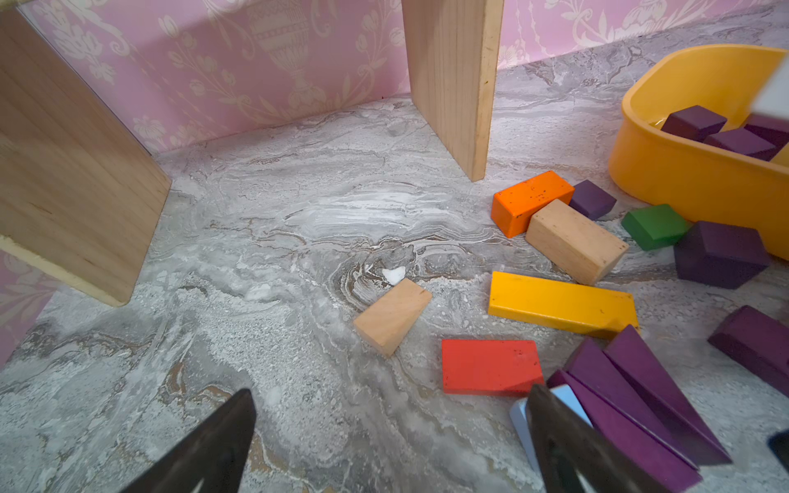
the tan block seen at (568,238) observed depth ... 20.4 cm
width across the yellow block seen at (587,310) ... 3.1 cm
